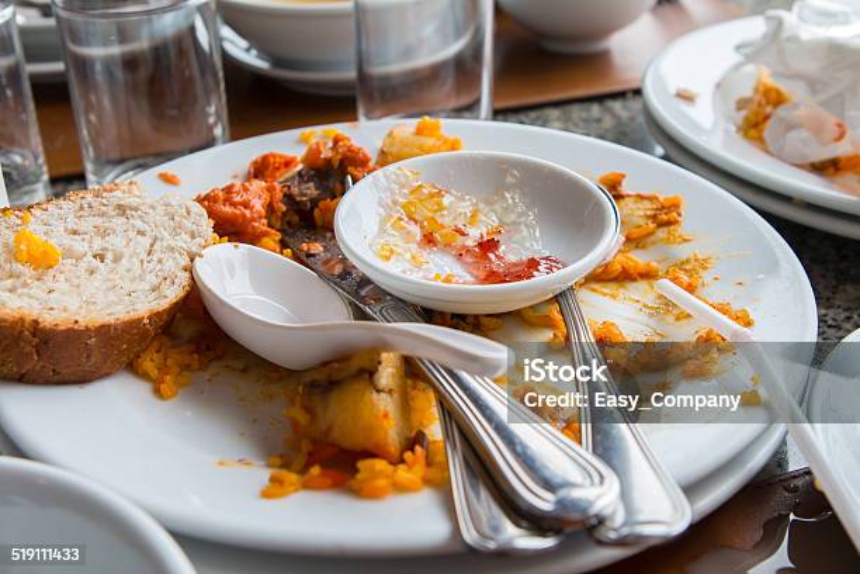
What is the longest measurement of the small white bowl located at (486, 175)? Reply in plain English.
That's around 10.5 centimetres.

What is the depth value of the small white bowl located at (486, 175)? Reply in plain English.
Maybe 59.9 centimetres.

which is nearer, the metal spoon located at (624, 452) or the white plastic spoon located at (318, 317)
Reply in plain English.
The metal spoon sits closer.

